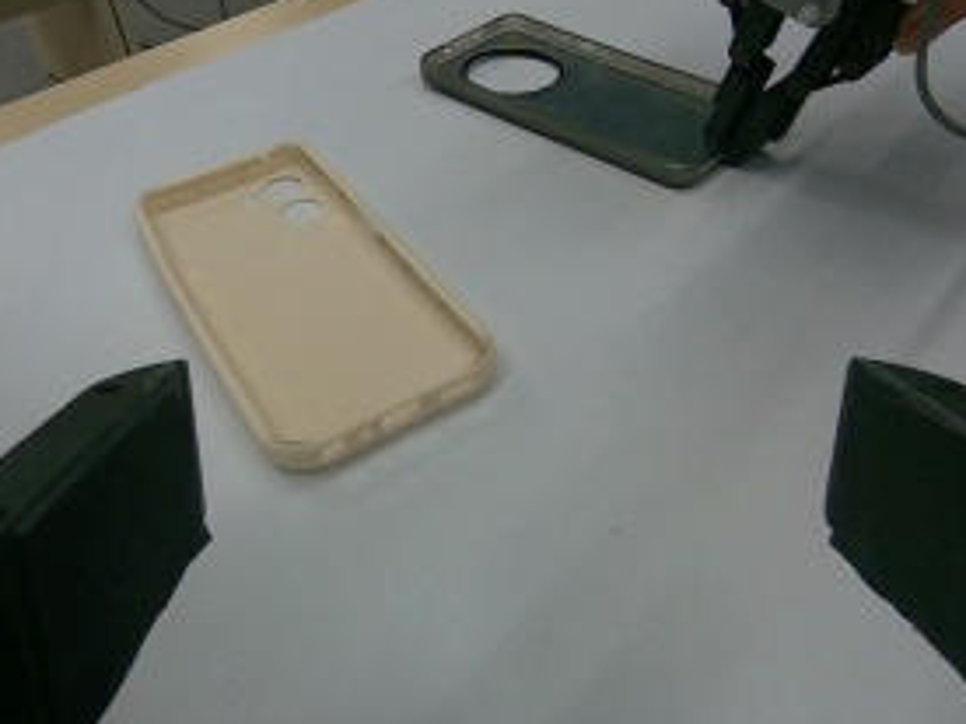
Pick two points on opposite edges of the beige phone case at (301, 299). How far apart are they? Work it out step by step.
Real size ≈ 8.3 cm
Endpoints: (209, 352), (397, 245)
Size in the image = √((397 − 209)² + (352 − 245)²) = 216 px
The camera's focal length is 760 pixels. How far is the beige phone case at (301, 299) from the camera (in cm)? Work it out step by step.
Distance = focal length × real size / size in the image = 760 × 8.3 / 216 = 29.2 cm
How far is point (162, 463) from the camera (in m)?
0.085
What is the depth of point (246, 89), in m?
0.415
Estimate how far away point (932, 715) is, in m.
0.172
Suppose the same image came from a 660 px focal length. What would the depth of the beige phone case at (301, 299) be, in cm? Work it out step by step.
Distance = focal length × real size / size in the image = 660 × 8.3 / 216 = 25.4 cm
